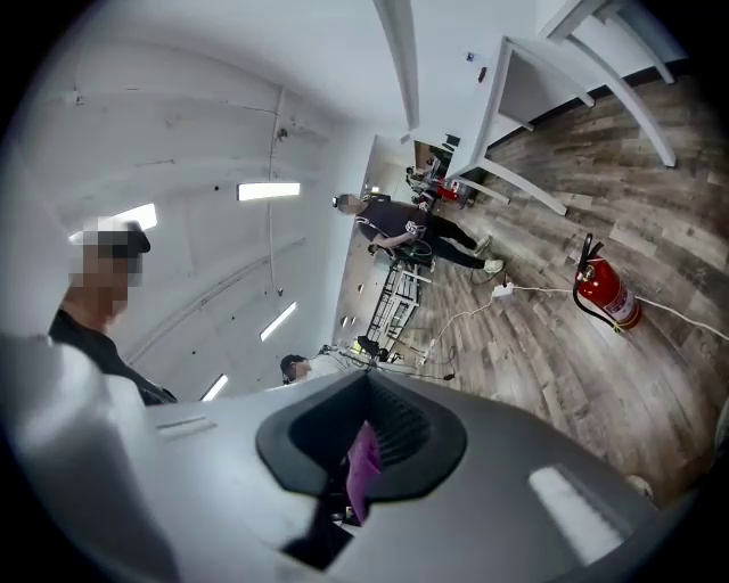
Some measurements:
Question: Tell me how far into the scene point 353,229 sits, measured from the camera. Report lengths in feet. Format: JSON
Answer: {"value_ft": 12.9}

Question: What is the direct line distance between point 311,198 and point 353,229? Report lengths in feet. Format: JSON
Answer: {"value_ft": 4.1}

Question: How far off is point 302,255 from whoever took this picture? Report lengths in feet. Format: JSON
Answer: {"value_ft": 14.8}

